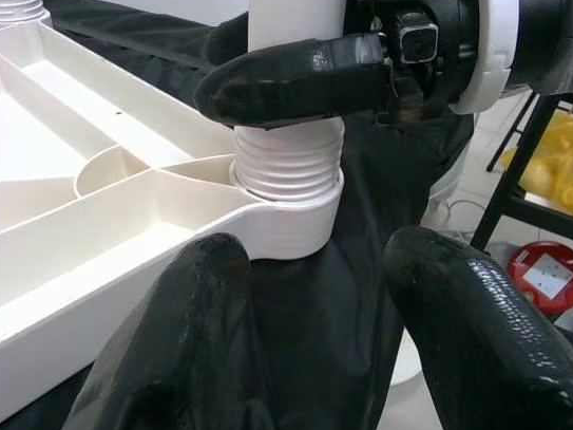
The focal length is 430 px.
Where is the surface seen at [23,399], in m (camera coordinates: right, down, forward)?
(-0.081, 0.057, 0.129)

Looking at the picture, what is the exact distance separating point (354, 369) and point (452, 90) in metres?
0.10

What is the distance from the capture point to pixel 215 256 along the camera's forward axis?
0.08 meters

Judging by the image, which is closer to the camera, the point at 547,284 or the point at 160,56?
the point at 160,56

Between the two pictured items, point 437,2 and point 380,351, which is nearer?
point 437,2

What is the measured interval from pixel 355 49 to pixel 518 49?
0.165 feet

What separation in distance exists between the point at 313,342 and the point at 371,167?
13.8 cm

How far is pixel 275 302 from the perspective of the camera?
17.7 centimetres

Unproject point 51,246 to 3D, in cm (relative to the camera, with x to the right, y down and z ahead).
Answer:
(-8.8, 1.2, 15.8)

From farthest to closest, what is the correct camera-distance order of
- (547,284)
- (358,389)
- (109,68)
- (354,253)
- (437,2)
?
(547,284) > (109,68) > (354,253) > (358,389) > (437,2)

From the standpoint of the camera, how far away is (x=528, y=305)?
0.06m

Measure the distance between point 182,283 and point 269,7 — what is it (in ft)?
0.34

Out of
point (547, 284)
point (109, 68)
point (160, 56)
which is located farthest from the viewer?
point (547, 284)

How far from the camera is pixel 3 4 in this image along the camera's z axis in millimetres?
309

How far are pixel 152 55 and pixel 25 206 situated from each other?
239mm

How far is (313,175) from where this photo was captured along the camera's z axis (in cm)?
17.1

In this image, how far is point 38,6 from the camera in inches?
12.70

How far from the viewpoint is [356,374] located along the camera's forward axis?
0.523ft

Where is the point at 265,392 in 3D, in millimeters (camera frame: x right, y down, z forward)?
(-7, 61, 146)

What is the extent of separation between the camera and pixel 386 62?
0.13m

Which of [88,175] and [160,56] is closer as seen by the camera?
[88,175]

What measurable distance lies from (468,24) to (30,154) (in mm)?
234

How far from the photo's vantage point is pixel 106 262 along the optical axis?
174mm
